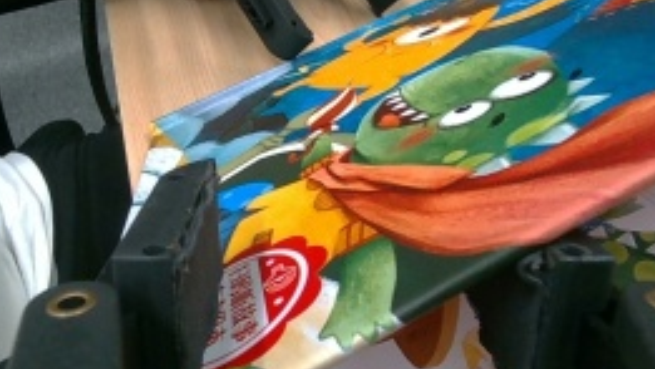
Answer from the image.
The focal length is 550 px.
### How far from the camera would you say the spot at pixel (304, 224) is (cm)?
12.0 centimetres.

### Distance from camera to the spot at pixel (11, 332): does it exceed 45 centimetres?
No.

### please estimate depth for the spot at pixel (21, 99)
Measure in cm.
133.4 centimetres.

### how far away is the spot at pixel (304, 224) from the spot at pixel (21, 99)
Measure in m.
1.459 metres.

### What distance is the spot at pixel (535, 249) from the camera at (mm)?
82 millimetres.

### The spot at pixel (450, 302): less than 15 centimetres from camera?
No.

